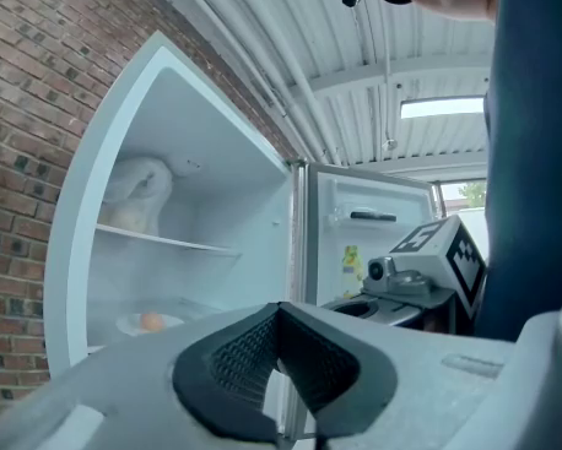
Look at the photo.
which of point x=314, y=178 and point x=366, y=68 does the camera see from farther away point x=366, y=68
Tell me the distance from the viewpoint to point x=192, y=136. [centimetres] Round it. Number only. 34
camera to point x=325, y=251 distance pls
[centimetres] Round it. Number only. 46
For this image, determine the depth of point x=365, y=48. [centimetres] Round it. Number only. 112
